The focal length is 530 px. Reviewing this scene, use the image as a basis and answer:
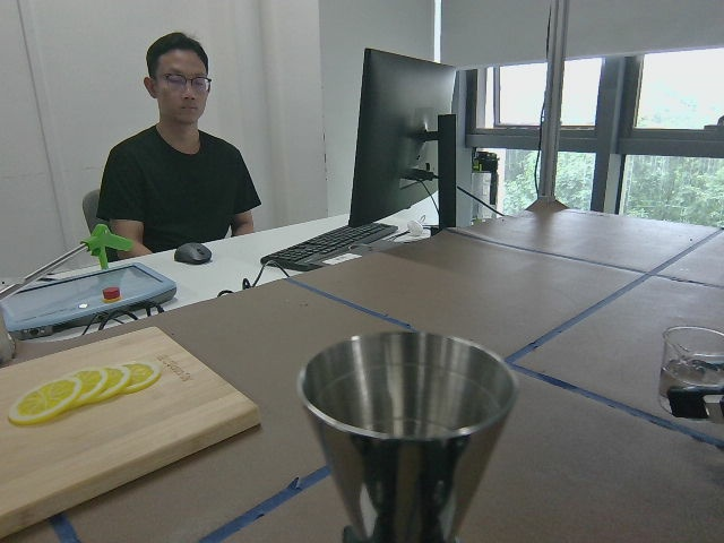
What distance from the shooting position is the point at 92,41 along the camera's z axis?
7.384ft

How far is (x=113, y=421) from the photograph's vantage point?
42.8 centimetres

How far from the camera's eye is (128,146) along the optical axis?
1616mm

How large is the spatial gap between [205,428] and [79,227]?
229.6 centimetres

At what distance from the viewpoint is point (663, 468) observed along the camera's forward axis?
0.383m

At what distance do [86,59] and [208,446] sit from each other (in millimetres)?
2369

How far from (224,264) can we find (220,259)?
5.1 cm

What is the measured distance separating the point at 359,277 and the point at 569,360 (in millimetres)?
364

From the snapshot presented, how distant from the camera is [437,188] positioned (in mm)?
1300

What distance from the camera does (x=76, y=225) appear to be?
2366 millimetres

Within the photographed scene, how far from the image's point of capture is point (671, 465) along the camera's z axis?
387mm

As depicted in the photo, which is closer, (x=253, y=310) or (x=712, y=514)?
(x=712, y=514)

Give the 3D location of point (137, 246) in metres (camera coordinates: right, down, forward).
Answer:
(-0.680, -0.086, 1.589)

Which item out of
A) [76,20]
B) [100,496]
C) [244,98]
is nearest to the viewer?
[100,496]

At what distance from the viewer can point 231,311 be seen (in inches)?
27.59

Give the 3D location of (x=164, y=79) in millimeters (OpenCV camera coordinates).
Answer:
(-593, -583, 1574)

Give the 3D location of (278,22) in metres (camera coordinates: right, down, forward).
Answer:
(-0.380, -1.146, 2.385)

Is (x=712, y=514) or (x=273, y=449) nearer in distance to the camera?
(x=712, y=514)

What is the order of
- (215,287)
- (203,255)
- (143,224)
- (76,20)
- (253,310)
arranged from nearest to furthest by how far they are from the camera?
(253,310) < (215,287) < (203,255) < (143,224) < (76,20)

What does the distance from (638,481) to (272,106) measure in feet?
8.096

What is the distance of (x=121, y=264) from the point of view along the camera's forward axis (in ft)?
3.938

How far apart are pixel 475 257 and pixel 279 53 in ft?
6.229

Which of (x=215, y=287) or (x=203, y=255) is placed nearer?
(x=215, y=287)
